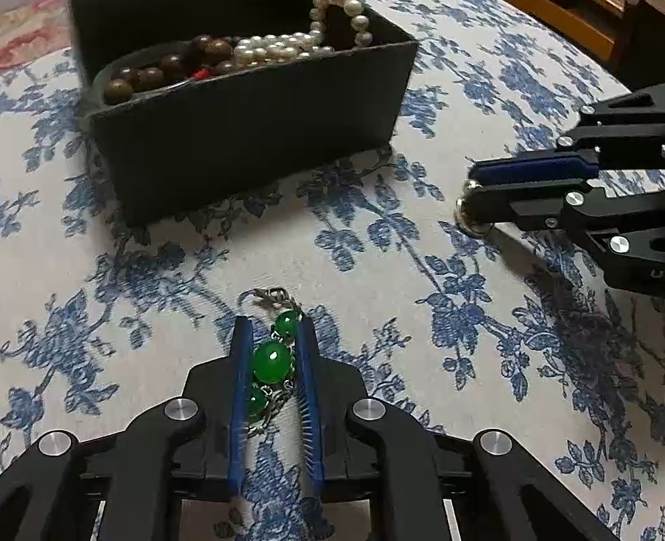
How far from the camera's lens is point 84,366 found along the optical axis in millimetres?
115

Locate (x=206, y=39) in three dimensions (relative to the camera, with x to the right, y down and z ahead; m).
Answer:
(-0.058, -0.111, 0.169)

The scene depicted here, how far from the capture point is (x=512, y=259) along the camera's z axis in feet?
0.548

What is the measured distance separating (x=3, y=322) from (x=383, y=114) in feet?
0.583

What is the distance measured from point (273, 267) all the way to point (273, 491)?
7.7cm

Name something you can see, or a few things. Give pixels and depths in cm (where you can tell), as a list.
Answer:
- bench (8,275): 12.4 cm
- green-stone bracelet (272,362)

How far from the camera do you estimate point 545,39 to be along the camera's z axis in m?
0.328

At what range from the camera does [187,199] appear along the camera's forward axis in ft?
0.484

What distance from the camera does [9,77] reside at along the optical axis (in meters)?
0.185

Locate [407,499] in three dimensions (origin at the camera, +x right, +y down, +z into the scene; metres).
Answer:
(0.014, 0.039, 0.062)

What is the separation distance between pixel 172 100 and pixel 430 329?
11.4 centimetres

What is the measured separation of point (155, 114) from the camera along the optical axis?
109 mm

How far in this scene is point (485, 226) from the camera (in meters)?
0.173

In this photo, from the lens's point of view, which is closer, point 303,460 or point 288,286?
point 303,460

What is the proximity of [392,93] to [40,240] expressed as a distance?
159mm

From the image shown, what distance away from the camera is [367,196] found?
17.2cm

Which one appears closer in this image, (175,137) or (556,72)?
(175,137)

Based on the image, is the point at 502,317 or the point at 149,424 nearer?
the point at 149,424
